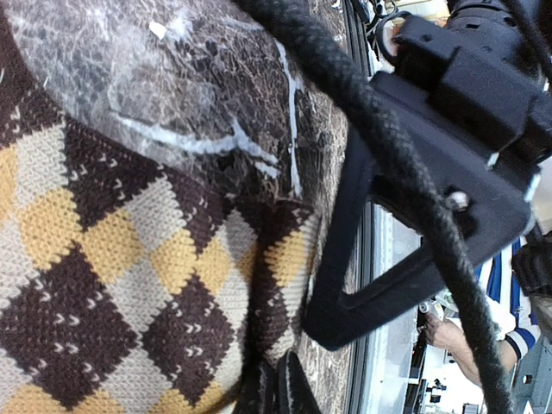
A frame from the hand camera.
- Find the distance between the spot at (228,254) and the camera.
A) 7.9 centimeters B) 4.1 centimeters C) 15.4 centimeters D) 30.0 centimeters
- A) 7.9 centimeters
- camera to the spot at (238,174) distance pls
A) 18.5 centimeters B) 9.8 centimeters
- B) 9.8 centimeters
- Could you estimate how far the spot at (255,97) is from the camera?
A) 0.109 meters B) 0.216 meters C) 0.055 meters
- A) 0.109 meters
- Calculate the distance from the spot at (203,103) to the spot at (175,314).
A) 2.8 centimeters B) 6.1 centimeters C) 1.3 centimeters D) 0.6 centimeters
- B) 6.1 centimeters
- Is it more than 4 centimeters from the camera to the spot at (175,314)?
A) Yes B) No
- A) Yes
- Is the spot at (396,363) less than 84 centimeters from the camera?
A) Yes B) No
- A) Yes
